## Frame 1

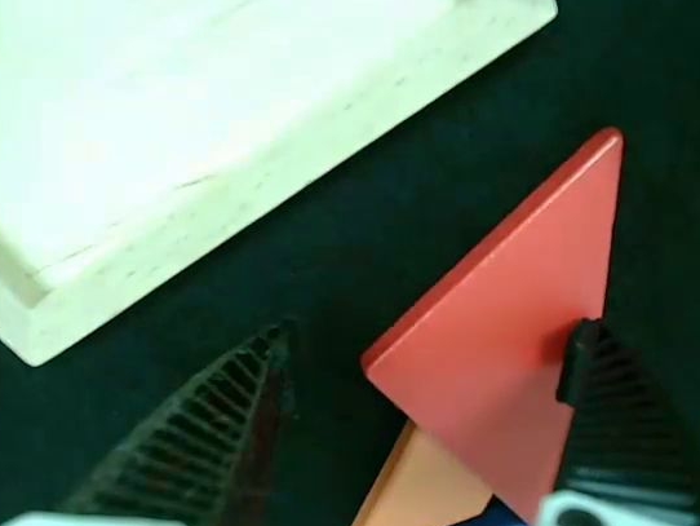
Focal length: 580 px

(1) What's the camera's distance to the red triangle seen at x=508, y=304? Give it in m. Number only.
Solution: 0.130
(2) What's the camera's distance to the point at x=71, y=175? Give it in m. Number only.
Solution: 0.113
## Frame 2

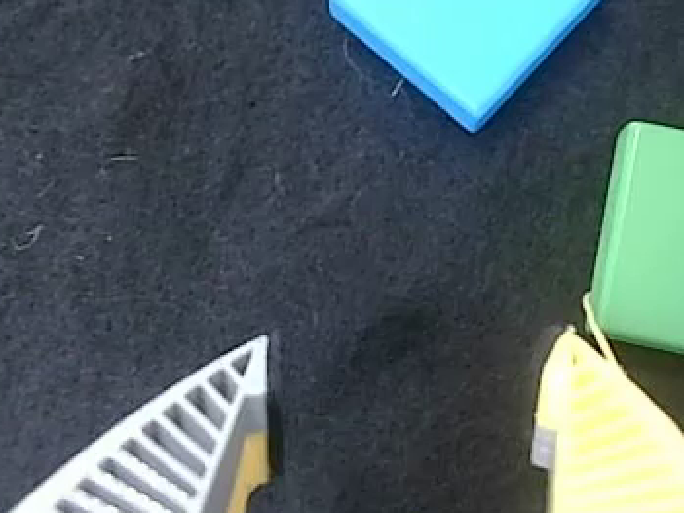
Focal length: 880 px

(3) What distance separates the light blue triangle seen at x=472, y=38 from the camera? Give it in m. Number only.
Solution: 0.151
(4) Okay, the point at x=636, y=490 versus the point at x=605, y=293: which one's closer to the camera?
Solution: point at x=636, y=490
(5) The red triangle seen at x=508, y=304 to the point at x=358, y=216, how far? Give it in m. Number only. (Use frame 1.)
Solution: 0.039
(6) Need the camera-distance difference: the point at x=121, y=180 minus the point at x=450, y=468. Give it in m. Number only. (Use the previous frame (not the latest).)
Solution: -0.033
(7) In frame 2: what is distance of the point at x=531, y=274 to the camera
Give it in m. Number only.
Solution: 0.152
